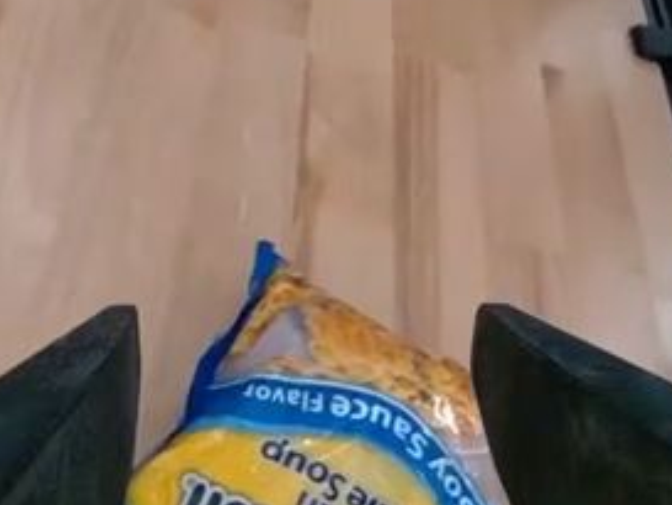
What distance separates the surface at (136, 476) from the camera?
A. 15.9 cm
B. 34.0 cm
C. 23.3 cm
C
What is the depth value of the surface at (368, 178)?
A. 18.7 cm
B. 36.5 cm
B
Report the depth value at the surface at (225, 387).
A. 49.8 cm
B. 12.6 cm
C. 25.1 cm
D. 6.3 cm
C
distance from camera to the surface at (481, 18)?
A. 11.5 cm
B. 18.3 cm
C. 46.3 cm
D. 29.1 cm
C
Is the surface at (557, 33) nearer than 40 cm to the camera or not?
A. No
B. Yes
A
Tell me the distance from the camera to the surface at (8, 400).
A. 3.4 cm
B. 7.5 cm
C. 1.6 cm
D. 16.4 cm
B
